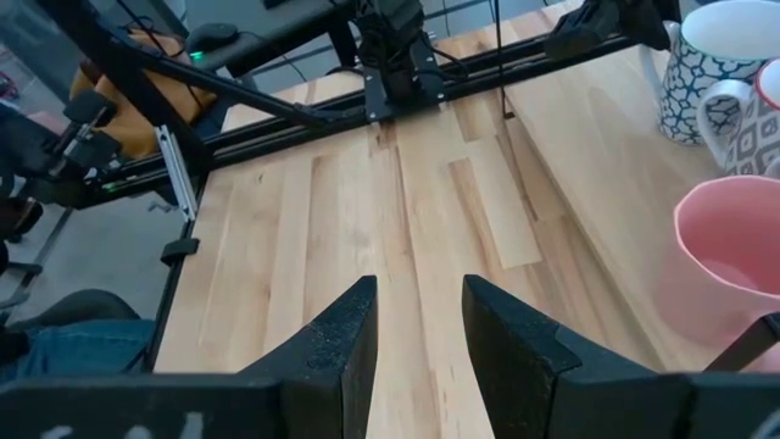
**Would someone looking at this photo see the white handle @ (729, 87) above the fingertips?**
yes

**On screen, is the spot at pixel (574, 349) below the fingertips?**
yes

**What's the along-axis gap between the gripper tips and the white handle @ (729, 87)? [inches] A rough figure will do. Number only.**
9

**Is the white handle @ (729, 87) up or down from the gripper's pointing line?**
up

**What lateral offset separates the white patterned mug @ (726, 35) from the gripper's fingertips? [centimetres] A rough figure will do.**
right: 27

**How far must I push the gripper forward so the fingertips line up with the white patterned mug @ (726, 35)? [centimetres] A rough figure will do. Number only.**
27

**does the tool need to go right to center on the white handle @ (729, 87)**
yes

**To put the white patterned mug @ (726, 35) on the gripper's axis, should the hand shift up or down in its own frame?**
up

